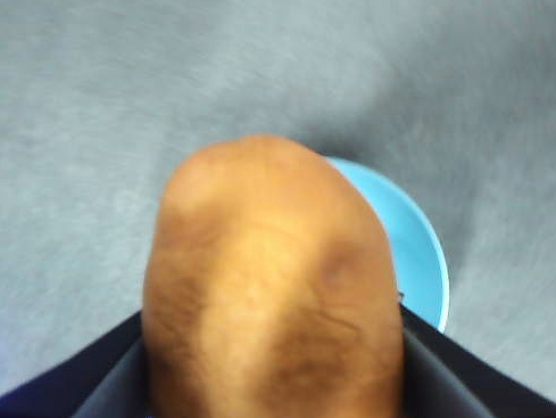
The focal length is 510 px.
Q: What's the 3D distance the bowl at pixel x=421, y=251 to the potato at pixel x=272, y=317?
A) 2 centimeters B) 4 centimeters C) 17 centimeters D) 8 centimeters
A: C) 17 centimeters
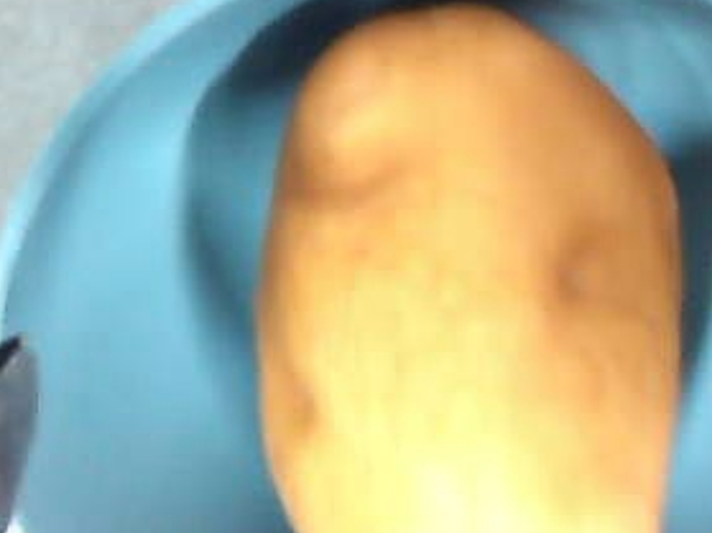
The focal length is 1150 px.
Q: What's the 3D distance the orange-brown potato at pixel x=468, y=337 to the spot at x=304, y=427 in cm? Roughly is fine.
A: 3 centimeters
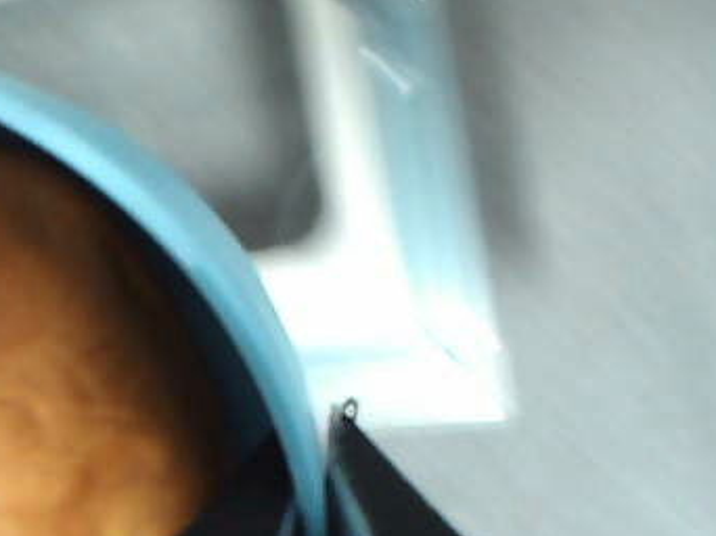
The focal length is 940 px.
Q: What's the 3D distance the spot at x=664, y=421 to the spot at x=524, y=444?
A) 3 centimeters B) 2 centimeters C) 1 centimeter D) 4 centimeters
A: D) 4 centimeters
